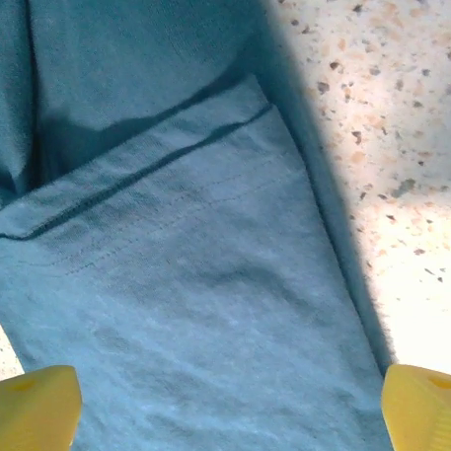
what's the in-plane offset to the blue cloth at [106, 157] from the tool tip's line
47 millimeters left / 36 millimeters up
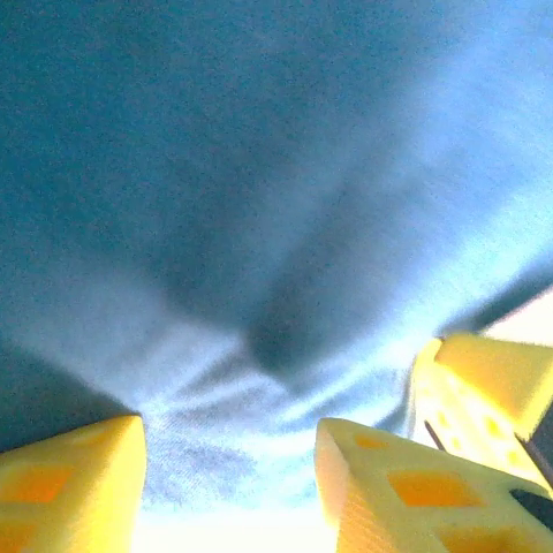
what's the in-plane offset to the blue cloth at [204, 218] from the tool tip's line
5 millimeters left / 45 millimeters up
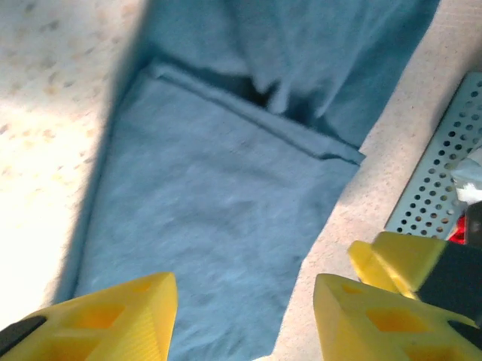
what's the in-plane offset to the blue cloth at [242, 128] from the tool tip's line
2 millimeters left / 21 millimeters up
